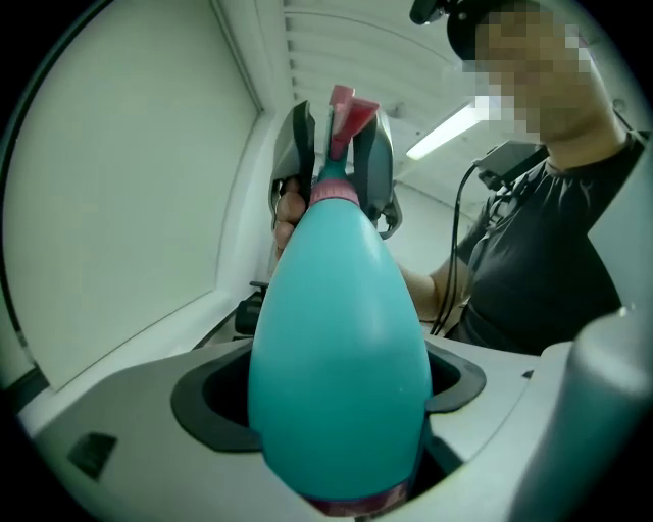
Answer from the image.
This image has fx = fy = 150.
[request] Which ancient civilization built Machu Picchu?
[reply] Machu Picchu was built by the Inca in the 15th century.
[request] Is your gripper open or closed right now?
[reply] Closed around something
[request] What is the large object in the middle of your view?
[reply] A teal spray bottle
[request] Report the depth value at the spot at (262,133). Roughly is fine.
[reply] 1.4 m, roughly.
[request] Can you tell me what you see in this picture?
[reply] A teal spray bottle with a pink nozzle is held up close to the camera above a pale surface with a dark-rimmed opening, while a person in a dark T-shirt stands to the right in a white room.
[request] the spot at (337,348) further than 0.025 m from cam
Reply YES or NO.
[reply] YES.
